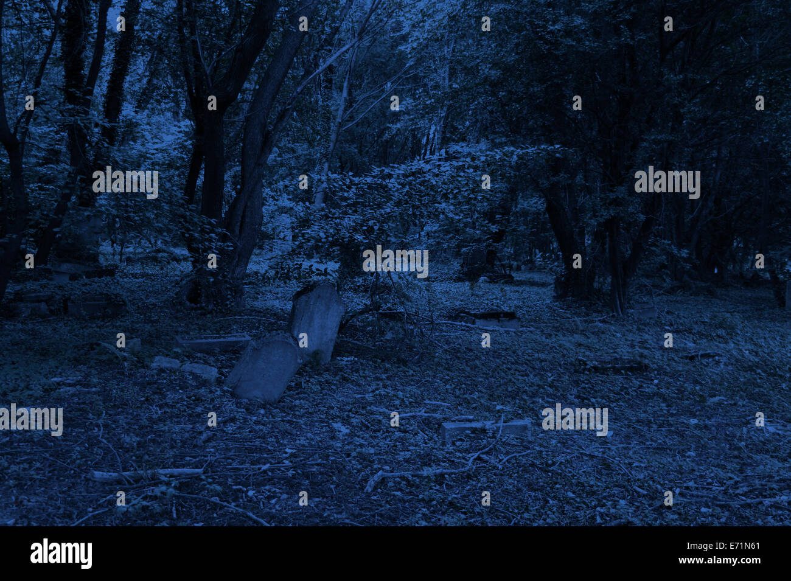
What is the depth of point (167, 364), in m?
7.148
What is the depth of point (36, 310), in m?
10.289
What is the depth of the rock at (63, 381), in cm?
645.3
